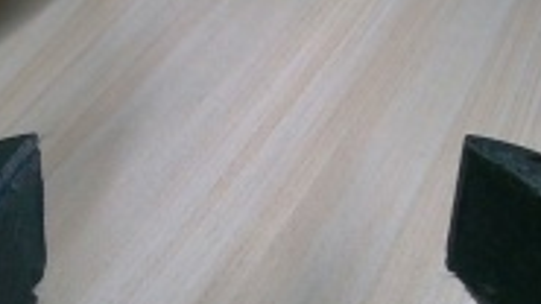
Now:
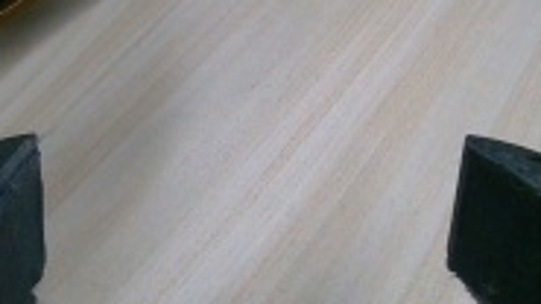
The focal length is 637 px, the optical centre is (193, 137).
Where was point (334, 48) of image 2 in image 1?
[286, 54]
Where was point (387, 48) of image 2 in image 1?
[340, 52]
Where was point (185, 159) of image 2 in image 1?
[130, 178]
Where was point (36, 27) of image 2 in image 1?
out of view
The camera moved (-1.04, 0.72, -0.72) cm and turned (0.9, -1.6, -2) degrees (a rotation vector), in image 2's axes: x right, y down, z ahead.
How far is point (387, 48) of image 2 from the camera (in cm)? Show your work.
In image 1: (340, 52)
Lens distortion: small
Corrected for the turn = (340, 52) rotated by (-0.9, 1.6, 2) degrees = (361, 67)
Disparity in x = 361 - 387 = -26 px
Pixels from centre = 361 - 193 = 168 px
Depth = (focal length * move right - pixels from centre * move ahead) / disparity = (637 * (-1.04) - 168 * (-0.72)) / (-26) = (-662.48 - (-120.96)) / (-26) = -541.52 / (-26) = 20.8 cm
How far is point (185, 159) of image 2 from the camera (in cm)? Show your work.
In image 1: (130, 178)
Lens distortion: small
Corrected for the turn = (130, 178) rotated by (-0.9, 1.6, 2) degrees = (146, 186)
Disparity in x = 146 - 185 = -39 px
Pixels from centre = 146 - 193 = -47 px
Depth = (focal length * move right - pixels from centre * move ahead) / disparity = (637 * (-1.04) - (-47) * (-0.72)) / (-39) = (-662.48 - 33.84) / (-39) = -696.32 / (-39) = 17.9 cm
